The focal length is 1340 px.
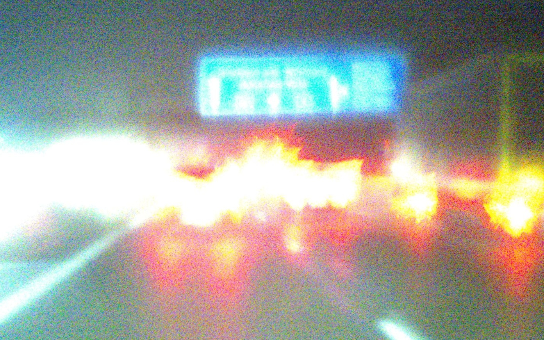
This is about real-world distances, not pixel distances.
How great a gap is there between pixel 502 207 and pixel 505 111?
1861mm

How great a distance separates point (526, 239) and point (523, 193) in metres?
0.88

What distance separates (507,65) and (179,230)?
25.1 ft

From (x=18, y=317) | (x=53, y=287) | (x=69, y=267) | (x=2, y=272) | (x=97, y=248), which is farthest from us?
(x=97, y=248)

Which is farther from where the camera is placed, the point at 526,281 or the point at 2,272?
the point at 526,281

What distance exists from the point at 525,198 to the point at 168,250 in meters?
7.52

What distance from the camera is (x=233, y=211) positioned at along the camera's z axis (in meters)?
28.3

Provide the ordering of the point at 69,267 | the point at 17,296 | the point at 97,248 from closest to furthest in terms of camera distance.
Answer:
the point at 17,296
the point at 69,267
the point at 97,248

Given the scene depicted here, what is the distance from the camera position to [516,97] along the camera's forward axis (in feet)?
85.5

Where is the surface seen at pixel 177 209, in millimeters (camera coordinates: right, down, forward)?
(-1997, 830, 28366)

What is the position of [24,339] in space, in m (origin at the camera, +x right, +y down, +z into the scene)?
(-2.17, 1.47, 11.64)

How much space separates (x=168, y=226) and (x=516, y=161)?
7414 millimetres

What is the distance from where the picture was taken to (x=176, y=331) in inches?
493

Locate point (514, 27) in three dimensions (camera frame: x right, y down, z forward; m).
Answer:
(4.68, -2.72, 26.03)

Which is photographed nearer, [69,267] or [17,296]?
[17,296]

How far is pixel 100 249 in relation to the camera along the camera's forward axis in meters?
24.6

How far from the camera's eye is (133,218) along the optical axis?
28.2 m

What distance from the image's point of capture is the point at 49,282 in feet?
57.5

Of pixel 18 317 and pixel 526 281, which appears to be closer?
pixel 18 317

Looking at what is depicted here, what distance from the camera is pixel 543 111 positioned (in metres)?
26.1

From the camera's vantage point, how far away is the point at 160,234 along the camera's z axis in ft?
92.7

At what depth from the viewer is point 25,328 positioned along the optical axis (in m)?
12.8

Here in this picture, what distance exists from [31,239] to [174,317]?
9346 millimetres
